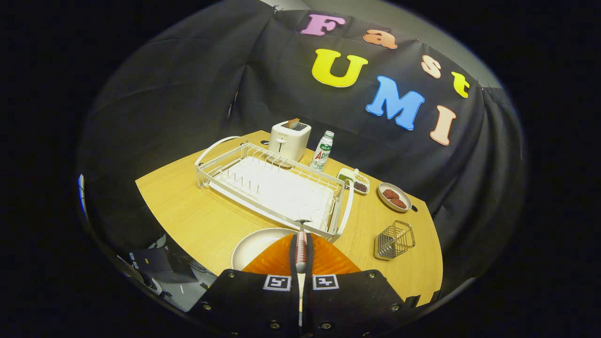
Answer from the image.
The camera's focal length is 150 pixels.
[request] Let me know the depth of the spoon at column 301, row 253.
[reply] From the lens, the spoon at column 301, row 253 is about 104 millimeters away.
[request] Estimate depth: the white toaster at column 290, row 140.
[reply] The white toaster at column 290, row 140 sits 534 millimeters from the camera.
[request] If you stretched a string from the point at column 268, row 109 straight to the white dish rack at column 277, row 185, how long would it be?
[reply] In the real scene, the point at column 268, row 109 and the white dish rack at column 277, row 185 are separated by 689 millimeters, point to point.
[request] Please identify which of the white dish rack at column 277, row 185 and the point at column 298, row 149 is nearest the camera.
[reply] Of the white dish rack at column 277, row 185 and the point at column 298, row 149, the shallower in depth is the white dish rack at column 277, row 185.
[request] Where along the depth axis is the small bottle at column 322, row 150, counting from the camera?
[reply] The range from the camera to the small bottle at column 322, row 150 is 589 millimeters.
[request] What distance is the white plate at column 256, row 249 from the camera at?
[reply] The camera is separated from the white plate at column 256, row 249 by 265 millimeters.
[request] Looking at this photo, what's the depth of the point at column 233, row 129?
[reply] From the viewpoint of this photo, the point at column 233, row 129 is 1000 millimeters away.
